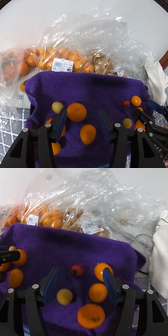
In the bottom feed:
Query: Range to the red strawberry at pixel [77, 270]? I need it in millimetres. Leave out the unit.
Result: 156
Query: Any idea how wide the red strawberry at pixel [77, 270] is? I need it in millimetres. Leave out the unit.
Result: 24
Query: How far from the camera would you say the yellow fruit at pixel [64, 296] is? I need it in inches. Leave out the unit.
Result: 4.9
